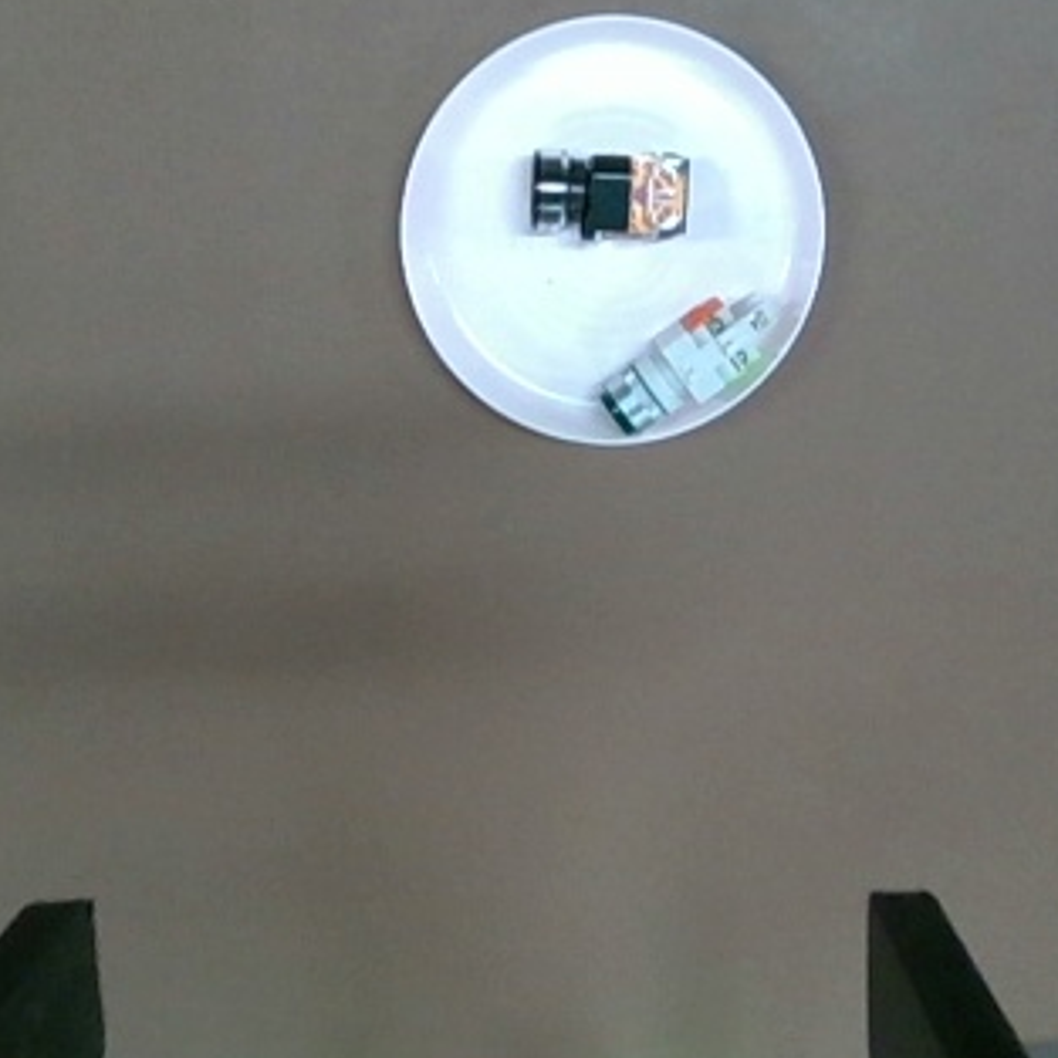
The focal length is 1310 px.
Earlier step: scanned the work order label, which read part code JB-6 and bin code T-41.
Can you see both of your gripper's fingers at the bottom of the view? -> Yes, both dark fingers are visible at the bottom corners.
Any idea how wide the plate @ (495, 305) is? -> 0.184 metres
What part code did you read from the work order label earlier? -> JB-6
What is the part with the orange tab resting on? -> The round white plate.
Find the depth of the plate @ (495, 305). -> 0.586 metres
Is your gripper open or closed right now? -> Your question is about my gripper, and it is open, with its fingers spread wide apart.
